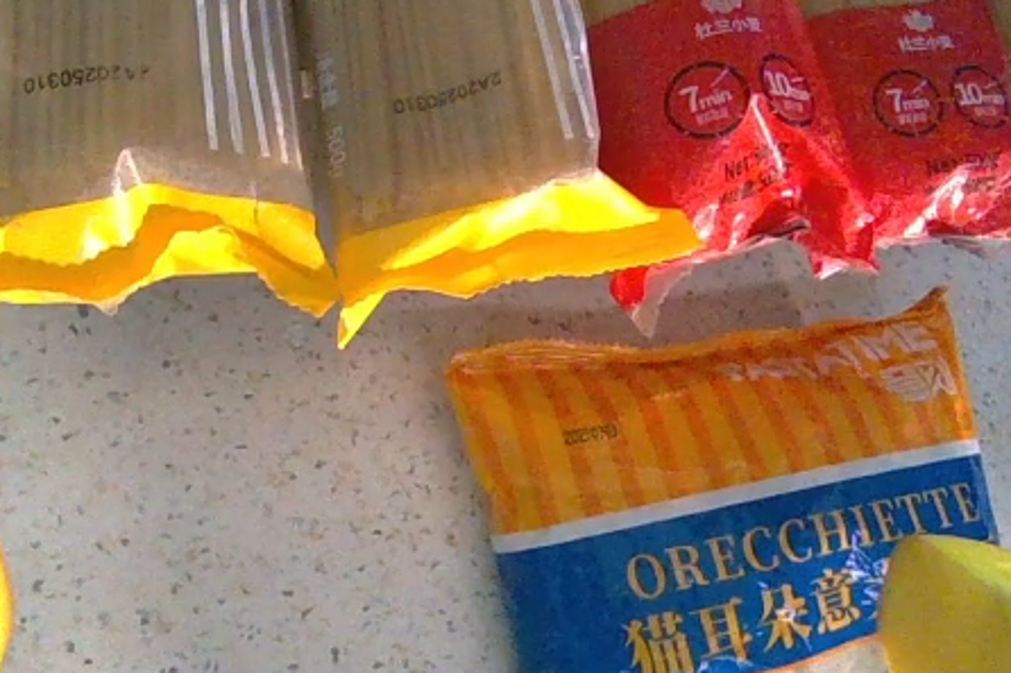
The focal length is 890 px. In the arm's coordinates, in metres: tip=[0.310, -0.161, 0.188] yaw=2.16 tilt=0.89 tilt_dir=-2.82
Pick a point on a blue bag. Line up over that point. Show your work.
Blue bag: at (746, 599)
Where the gripper would land: (251, 596)
Gap right in the image ~ 0.127 m
Gap up in the image ~ -0.001 m
Image right, in the arm's axes = (cos(yaw), sin(yaw)) = (cos(2.16), sin(2.16)) = (-0.556, 0.831)
Image up, in the arm's axes = (-sin(yaw), cos(yaw)) = (-0.831, -0.556)
Move = gap right * image right + gap up * image up = 0.127 * (-0.556, 0.831) + (-0.001) * (-0.831, -0.556) = (-0.070, 0.106) m
New position = tip + move = (0.310, -0.161) + (-0.070, 0.106) = (0.240, -0.055) m
Length of the move = sqrt((-0.070)**2 + 0.106**2) = 0.127 m
Lined up already (within 0.02 m)? 0.127 >= 0.02, so no
